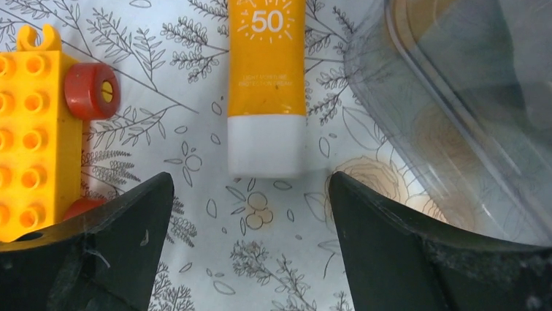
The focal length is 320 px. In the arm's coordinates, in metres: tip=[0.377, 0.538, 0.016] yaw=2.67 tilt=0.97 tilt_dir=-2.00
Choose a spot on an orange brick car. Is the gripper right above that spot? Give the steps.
Orange brick car: at (21, 157)
Going straight down, the gripper lands at: (251, 177)
Error right in the picture ≈ -0.097 m
Error up in the picture ≈ 0.009 m
Picture right, in the arm's axes = (cos(yaw), sin(yaw)) = (cos(2.67), sin(2.67)) = (-0.891, 0.454)
Picture up, in the arm's axes = (-sin(yaw), cos(yaw)) = (-0.454, -0.891)
Move = error right * picture right + error up * picture up = -0.097 * (-0.891, 0.454) + 0.009 * (-0.454, -0.891) = (0.082, -0.052) m
Goal = tip + move = (0.377, 0.538) + (0.082, -0.052) = (0.459, 0.486) m
Distance to move = sqrt(0.082^2 + (-0.052)^2) = 0.097 m
Lined up (within 0.02 m)? 0.097 >= 0.02, so no
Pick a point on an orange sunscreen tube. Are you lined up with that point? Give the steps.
Orange sunscreen tube: at (267, 69)
Going straight down, the gripper lands at: (251, 177)
Error right in the picture ≈ 0.009 m
Error up in the picture ≈ 0.047 m
Picture right, in the arm's axes = (cos(yaw), sin(yaw)) = (cos(2.67), sin(2.67)) = (-0.891, 0.454)
Picture up, in the arm's axes = (-sin(yaw), cos(yaw)) = (-0.454, -0.891)
Move = error right * picture right + error up * picture up = 0.009 * (-0.891, 0.454) + 0.047 * (-0.454, -0.891) = (-0.029, -0.038) m
Goal = tip + move = (0.377, 0.538) + (-0.029, -0.038) = (0.348, 0.500) m
Distance to move = sqrt((-0.029)^2 + (-0.038)^2) = 0.048 m
Lined up (within 0.02 m)? 0.048 >= 0.02, so no
